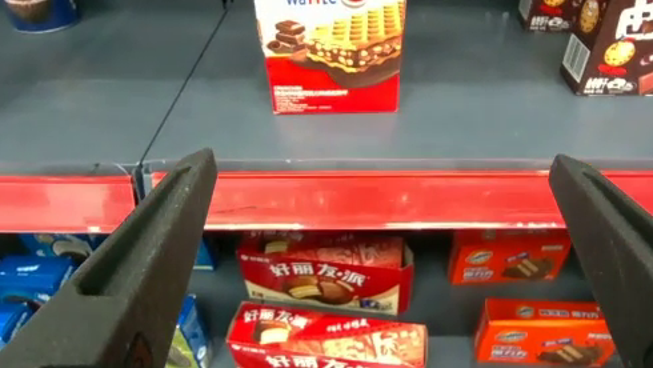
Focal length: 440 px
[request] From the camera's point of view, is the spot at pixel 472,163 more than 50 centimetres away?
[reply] No
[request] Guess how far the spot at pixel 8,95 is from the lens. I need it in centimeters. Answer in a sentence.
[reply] It's about 35.7 centimetres away.
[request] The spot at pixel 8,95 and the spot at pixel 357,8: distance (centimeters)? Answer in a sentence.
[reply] I get 28.7 centimetres.
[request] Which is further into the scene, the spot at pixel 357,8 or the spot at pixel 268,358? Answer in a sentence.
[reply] The spot at pixel 268,358 is further.
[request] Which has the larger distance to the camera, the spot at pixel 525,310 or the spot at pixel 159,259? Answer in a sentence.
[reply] The spot at pixel 525,310 sits farther back.
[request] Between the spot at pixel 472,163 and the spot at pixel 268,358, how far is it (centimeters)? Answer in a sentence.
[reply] I'd say 33.8 centimetres.
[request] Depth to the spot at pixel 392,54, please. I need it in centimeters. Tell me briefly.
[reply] Looks like 27.9 centimetres.
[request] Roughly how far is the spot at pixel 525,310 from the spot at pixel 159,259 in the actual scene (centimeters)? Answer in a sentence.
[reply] My estimate is 46.7 centimetres.
